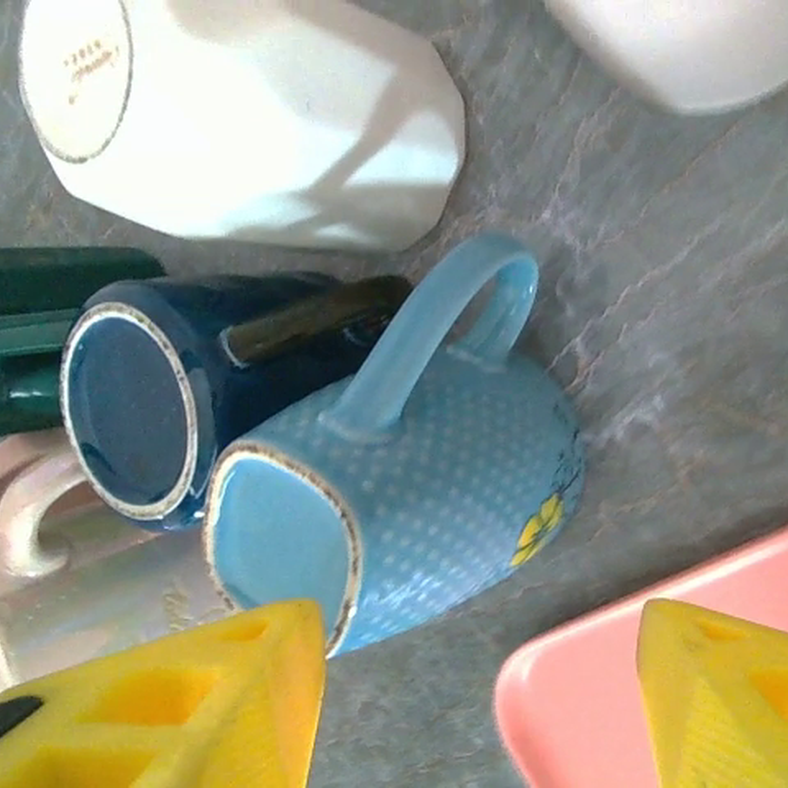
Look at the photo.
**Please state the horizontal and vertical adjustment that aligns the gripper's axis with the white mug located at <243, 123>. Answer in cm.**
Left: 5.6 centimetres; up: 6.3 centimetres.

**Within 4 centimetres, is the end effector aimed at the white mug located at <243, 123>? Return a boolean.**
False

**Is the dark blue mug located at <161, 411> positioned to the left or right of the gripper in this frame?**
Left.

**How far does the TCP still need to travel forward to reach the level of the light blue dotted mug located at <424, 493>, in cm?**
5.8 centimetres.

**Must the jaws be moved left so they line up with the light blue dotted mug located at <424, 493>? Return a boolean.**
True

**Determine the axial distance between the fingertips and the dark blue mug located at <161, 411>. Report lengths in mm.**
104 millimetres.

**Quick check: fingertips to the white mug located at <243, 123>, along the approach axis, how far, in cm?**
9.5 centimetres.

